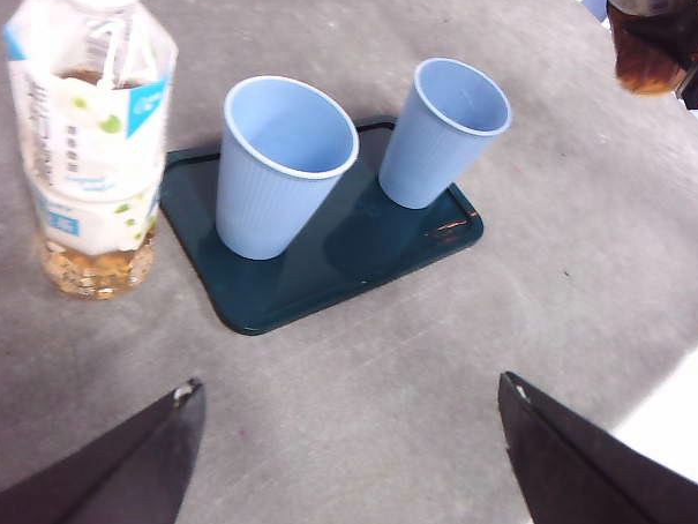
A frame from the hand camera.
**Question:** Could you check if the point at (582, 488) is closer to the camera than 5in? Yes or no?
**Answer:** Yes.

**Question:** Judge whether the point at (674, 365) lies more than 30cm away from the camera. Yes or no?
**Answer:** Yes.

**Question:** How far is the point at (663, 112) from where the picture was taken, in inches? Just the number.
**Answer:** 31.9

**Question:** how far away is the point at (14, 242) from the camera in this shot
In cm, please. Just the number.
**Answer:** 33.1

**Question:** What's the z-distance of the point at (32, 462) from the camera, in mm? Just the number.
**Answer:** 273

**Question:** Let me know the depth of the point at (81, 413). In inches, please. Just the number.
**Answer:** 11.5

